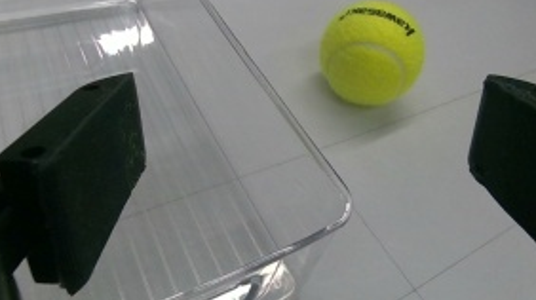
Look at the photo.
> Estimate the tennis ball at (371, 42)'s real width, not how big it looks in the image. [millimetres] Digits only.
61
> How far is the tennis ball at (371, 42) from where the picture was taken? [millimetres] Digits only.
237
